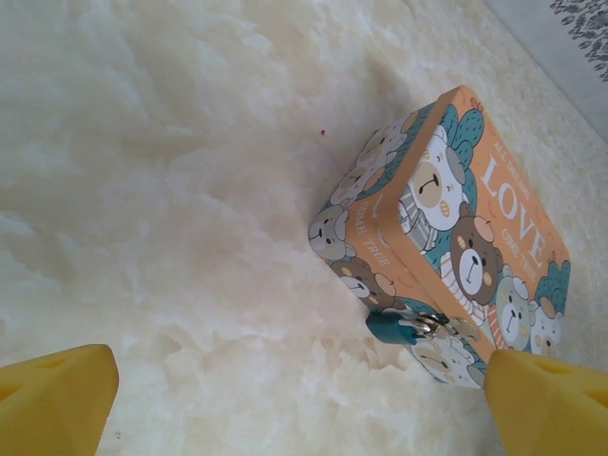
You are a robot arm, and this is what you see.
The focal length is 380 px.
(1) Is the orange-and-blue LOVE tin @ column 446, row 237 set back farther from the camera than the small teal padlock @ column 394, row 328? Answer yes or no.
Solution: No
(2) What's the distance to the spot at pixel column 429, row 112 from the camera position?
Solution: 9.2 inches
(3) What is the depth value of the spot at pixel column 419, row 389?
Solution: 10.6 inches
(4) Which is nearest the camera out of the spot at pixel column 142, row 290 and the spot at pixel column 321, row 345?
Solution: The spot at pixel column 142, row 290
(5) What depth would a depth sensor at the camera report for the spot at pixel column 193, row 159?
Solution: 7.8 inches
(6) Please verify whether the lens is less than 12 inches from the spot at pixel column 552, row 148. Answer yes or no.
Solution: No
